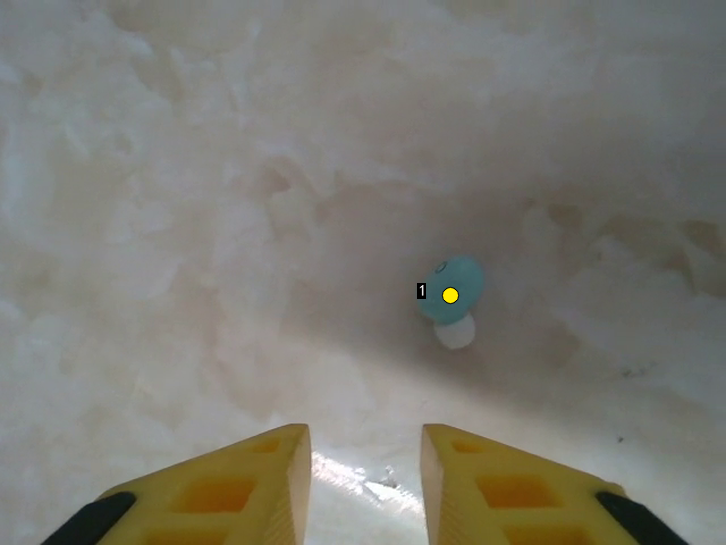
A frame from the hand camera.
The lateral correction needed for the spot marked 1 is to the right.
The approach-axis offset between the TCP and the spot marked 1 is 46 mm.
